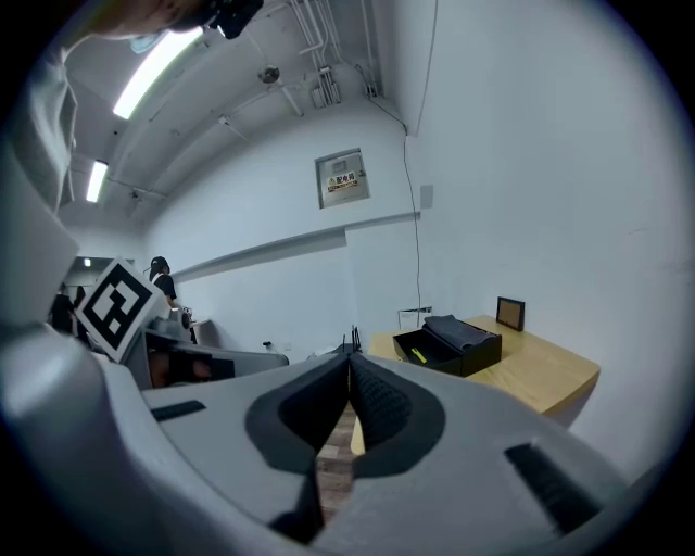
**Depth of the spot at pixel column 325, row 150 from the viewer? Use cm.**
141.4

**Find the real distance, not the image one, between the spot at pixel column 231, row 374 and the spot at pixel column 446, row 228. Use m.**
1.254

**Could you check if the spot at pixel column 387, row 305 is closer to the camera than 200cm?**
Yep

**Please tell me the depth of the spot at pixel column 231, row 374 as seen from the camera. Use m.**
0.108

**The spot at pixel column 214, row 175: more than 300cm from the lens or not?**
Nope

